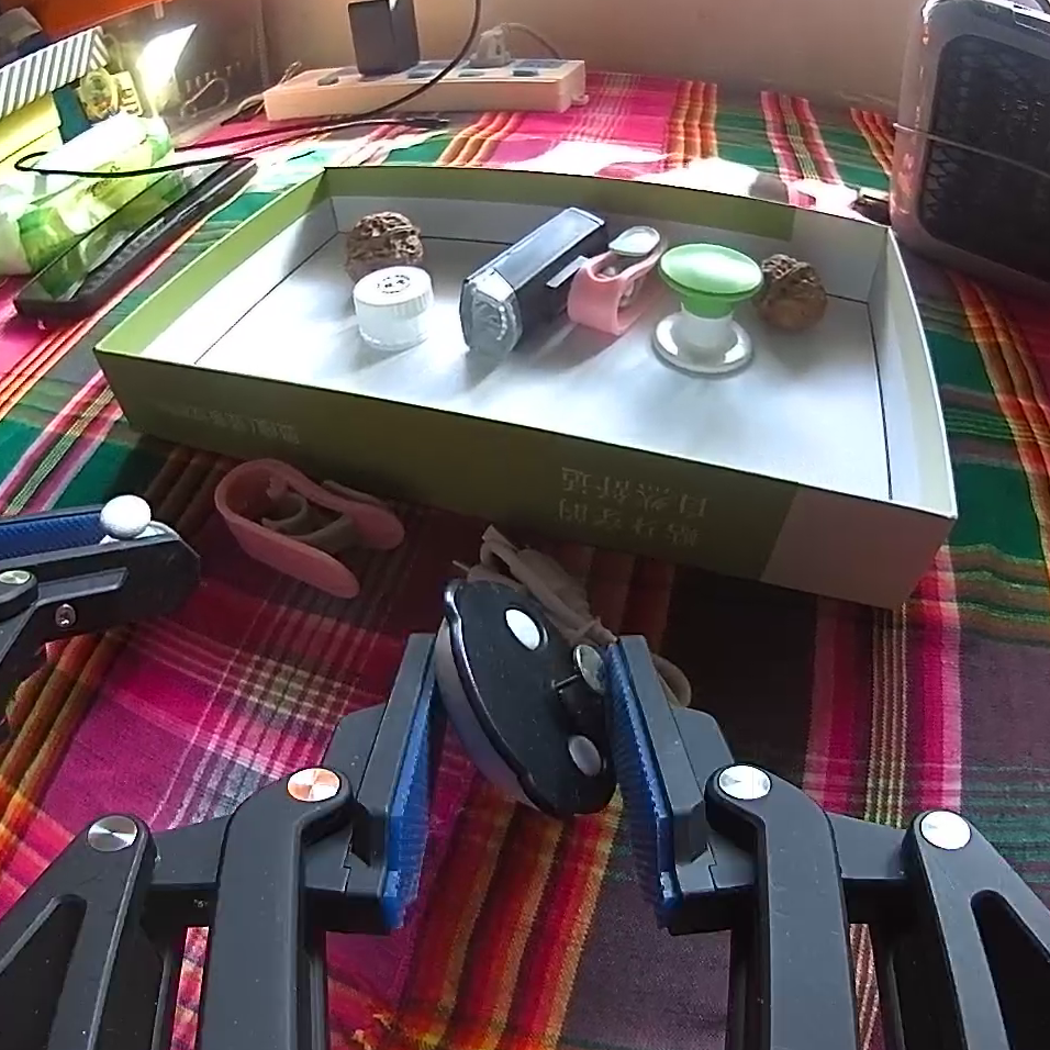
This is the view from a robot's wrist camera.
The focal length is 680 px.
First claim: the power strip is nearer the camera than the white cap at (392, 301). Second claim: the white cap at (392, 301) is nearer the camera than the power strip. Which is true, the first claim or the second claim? the second claim
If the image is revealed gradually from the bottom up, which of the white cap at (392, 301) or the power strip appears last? the power strip
